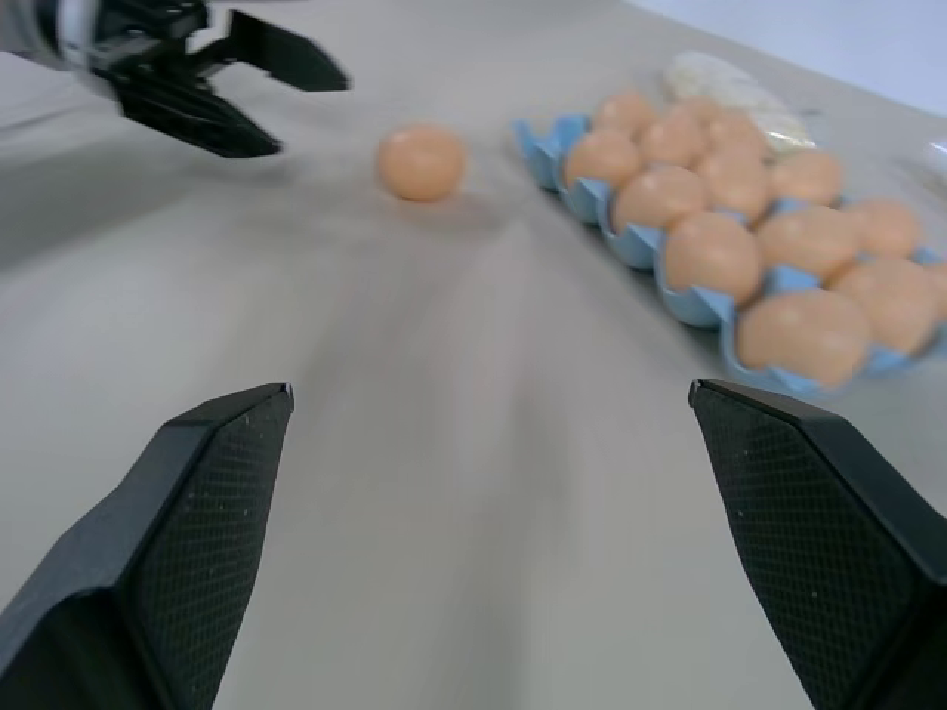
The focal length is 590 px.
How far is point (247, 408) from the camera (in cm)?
8.4
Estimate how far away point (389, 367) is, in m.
0.23
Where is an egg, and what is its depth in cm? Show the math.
Pixel: (814, 332)
Edges: (794, 373), (815, 289)
Span in the image = √((815 - 794)² + (373 - 289)²) = 87 px
True span ≈ 3.3 cm
Depth = focal length · true span / span in the image = 590 · 3.3 / 87 = 22.4 cm
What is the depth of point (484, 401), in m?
0.22
